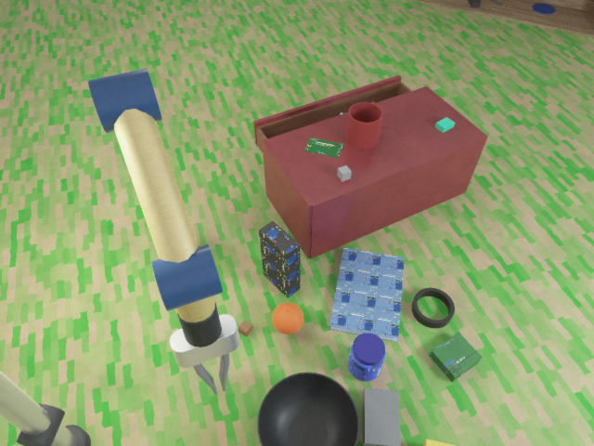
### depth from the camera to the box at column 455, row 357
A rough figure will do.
0.98 m

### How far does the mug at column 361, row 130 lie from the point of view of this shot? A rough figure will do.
1.10 m

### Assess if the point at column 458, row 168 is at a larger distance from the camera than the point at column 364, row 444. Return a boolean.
True

